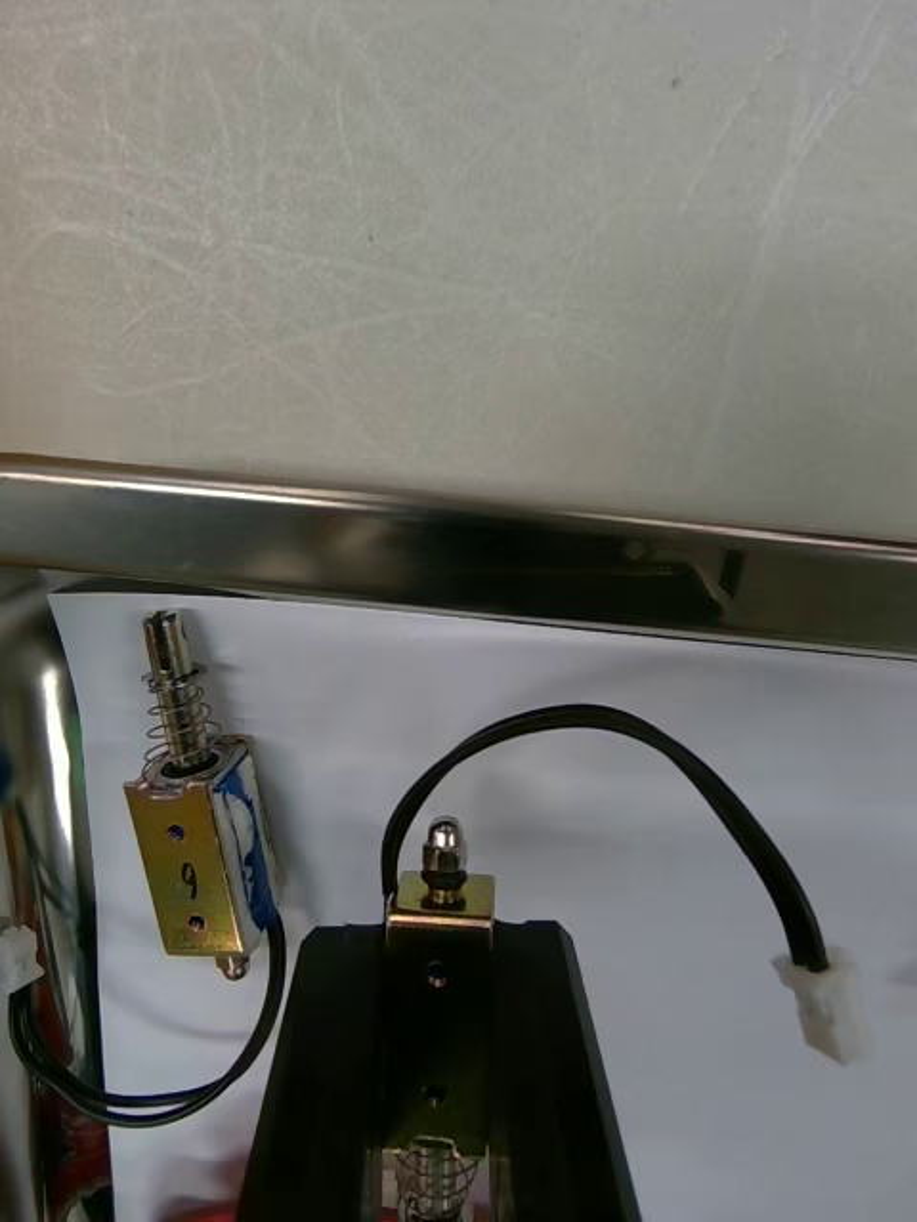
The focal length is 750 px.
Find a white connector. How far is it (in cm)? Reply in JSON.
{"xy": [830, 1012], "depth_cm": 13.3}
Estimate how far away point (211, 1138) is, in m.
0.147
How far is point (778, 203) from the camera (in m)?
0.094
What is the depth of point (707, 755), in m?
0.117
